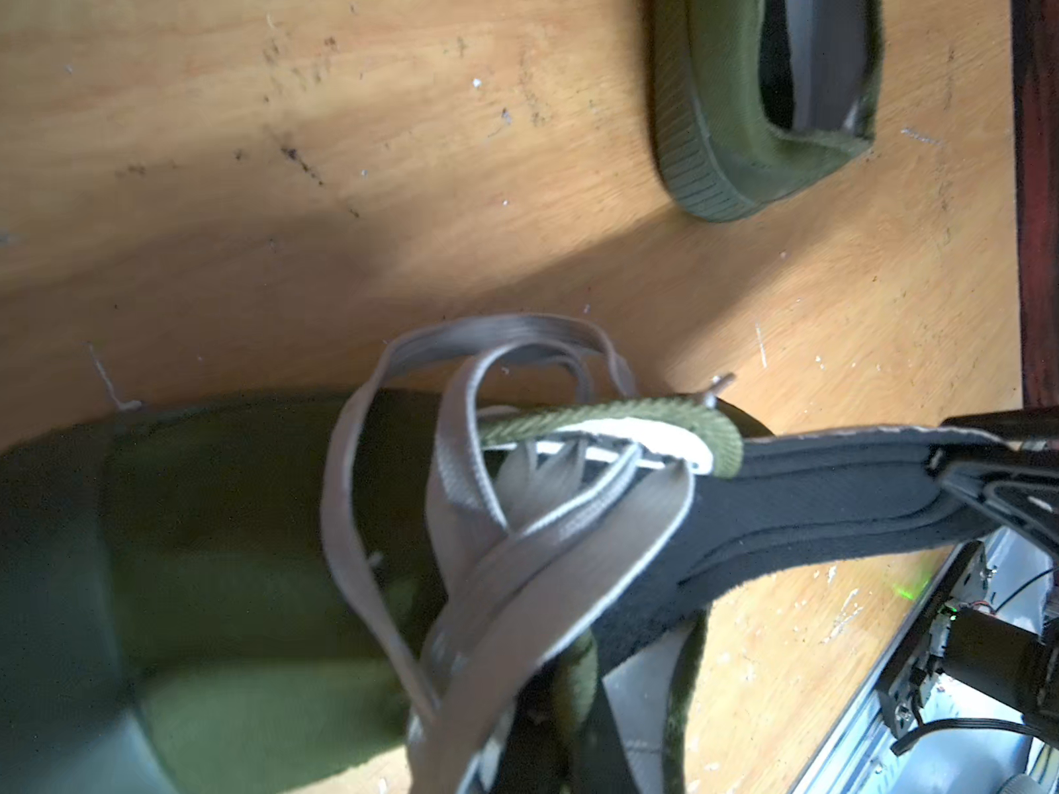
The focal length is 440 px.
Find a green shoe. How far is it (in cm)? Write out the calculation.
Position in the image: (734, 133)
Opposite edges: (655, 110), (875, 110)
Size in the image = 875 - 655 = 220 px
Actual size ≈ 8.7 cm
Distance from the camera = focal length · actual size / size in the image = 440 · 8.7 / 220 = 17.4 cm
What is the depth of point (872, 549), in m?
0.161
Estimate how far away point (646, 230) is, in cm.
21.2
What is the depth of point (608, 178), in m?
0.198
